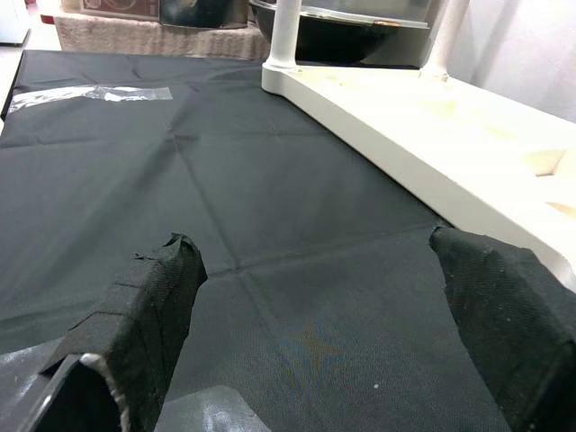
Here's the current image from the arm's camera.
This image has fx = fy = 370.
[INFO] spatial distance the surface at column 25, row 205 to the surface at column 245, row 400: 7.9 inches
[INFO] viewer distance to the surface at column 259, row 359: 7.0 inches
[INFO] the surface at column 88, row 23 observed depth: 34.8 inches
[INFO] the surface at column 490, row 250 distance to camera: 3.1 inches
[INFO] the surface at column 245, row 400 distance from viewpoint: 6.2 inches
